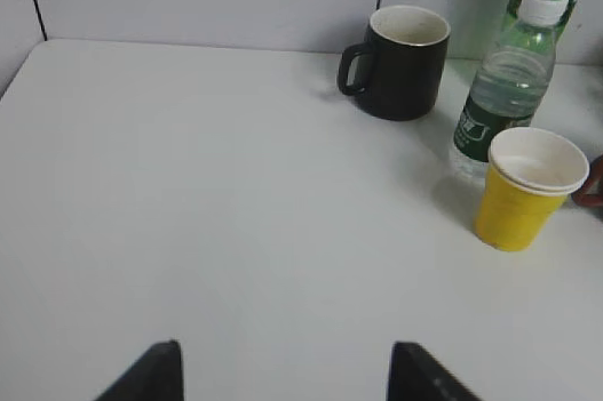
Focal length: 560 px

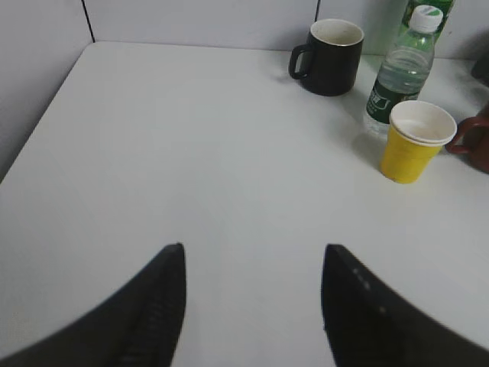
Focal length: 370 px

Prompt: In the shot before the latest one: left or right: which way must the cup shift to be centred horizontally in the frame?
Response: left

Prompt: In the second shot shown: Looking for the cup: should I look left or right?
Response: right

